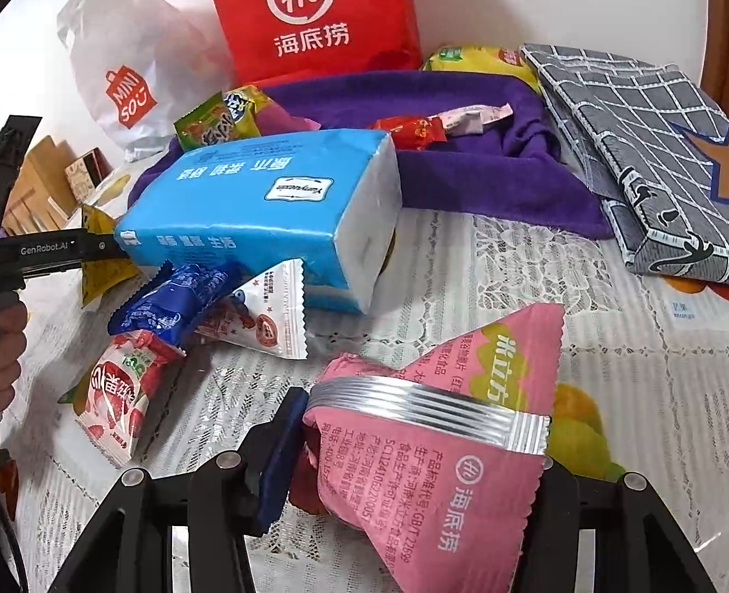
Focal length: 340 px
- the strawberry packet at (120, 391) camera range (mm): 132
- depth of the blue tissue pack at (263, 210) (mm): 130
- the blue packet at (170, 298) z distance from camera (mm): 121
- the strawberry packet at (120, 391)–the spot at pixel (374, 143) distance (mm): 175
